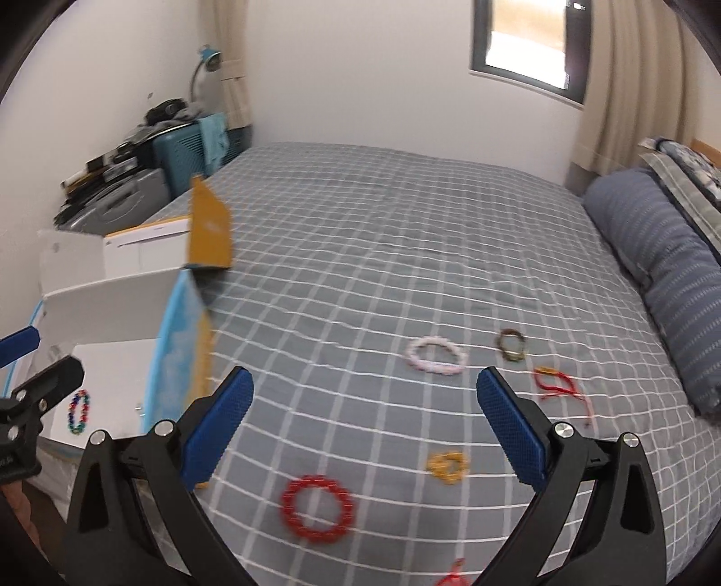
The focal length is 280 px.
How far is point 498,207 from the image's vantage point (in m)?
0.771

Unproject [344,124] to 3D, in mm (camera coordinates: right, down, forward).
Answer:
(-98, -718, 1018)

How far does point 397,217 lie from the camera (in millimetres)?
687

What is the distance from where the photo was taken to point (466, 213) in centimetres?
73.5

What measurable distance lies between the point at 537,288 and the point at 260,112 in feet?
4.333

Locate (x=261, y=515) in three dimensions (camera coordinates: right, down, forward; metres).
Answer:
(-0.105, 0.217, 0.193)

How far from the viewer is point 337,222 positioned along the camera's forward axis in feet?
2.148

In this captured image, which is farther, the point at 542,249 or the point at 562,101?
the point at 562,101

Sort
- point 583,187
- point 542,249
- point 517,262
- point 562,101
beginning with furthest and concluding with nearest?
point 583,187
point 562,101
point 542,249
point 517,262

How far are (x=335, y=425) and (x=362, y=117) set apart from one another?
1124 mm

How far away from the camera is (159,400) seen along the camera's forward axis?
0.173 metres

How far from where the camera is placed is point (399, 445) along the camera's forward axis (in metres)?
0.261

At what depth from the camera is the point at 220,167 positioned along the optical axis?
98.4 centimetres

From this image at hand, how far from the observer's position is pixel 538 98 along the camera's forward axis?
72.6 centimetres

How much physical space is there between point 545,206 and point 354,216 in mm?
661

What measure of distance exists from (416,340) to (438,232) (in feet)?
1.147

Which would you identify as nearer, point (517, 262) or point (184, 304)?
point (184, 304)
